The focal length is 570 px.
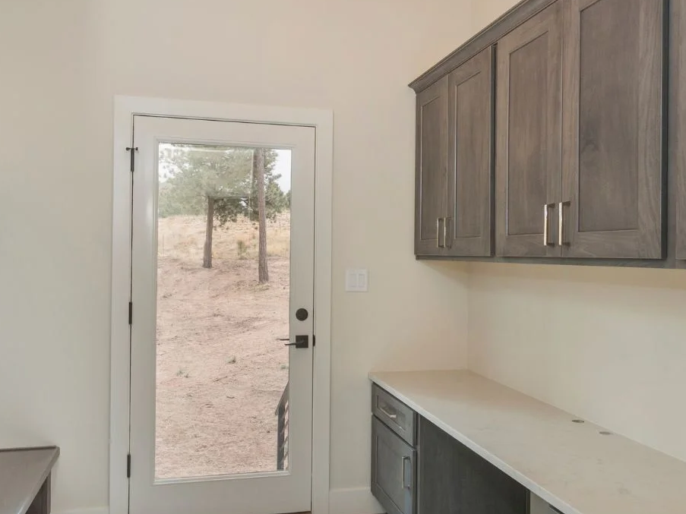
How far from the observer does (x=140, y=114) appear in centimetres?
283

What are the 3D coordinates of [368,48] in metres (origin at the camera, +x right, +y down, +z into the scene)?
(0.13, -1.15, 3.14)

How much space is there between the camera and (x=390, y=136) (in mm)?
3183

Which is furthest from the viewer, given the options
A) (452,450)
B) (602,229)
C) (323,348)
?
(323,348)

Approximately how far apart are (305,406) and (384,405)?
42 cm

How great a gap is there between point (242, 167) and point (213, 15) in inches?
31.3

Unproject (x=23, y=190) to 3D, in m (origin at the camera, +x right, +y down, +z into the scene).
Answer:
(-1.55, -0.32, 2.70)

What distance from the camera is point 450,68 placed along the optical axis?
8.99 feet

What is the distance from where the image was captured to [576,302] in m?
2.42

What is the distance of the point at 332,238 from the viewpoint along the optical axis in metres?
3.09

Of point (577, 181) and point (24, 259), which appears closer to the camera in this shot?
point (577, 181)

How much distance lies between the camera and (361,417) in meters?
3.16

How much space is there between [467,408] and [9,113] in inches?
99.2

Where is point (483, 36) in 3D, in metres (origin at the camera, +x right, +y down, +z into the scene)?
(0.59, -0.93, 2.43)

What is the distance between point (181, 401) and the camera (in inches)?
115

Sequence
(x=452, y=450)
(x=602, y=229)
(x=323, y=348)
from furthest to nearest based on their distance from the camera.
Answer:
1. (x=323, y=348)
2. (x=452, y=450)
3. (x=602, y=229)

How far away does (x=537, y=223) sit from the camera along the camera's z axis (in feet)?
6.82

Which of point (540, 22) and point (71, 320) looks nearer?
point (540, 22)

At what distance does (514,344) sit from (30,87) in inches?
105

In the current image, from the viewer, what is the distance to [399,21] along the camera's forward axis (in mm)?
3191

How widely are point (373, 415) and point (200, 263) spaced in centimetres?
123

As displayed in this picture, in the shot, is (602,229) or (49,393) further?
(49,393)

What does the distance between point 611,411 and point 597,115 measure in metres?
1.12
